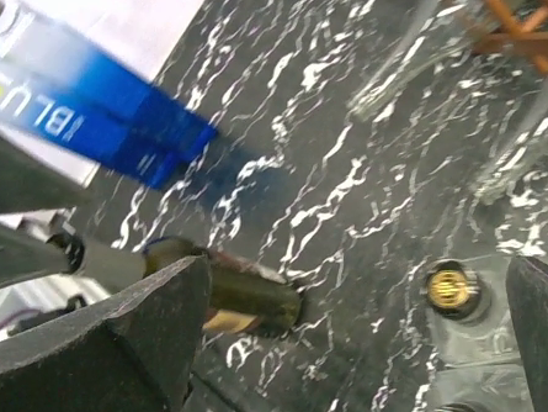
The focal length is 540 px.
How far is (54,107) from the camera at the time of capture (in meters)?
0.61

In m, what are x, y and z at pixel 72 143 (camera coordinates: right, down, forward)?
(-0.226, -0.072, 0.655)

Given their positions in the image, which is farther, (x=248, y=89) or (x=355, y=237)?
(x=248, y=89)

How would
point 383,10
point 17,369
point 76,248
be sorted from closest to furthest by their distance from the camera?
point 17,369, point 76,248, point 383,10

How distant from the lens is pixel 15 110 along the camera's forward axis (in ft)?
1.95

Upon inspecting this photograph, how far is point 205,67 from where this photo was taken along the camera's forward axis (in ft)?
2.62

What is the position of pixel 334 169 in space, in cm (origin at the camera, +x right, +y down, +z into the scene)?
(7.3, -4.3, 63.5)

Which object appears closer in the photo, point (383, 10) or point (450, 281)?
point (450, 281)

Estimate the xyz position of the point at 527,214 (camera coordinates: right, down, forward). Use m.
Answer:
(0.254, 0.008, 0.502)

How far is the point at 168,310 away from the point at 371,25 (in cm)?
62.0

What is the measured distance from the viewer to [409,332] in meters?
0.53

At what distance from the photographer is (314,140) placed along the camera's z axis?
0.66 meters

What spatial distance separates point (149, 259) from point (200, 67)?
1.447ft

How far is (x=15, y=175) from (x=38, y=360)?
37.2 centimetres

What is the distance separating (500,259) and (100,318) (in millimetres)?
475

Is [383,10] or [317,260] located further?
[383,10]

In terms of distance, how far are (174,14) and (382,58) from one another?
37.3 centimetres

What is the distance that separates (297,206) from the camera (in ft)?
2.12

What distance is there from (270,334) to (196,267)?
479mm

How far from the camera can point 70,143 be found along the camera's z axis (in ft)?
2.14

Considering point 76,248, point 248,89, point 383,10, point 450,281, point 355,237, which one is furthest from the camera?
point 248,89

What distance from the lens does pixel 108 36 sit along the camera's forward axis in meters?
0.83

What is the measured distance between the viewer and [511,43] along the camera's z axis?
46.3 centimetres
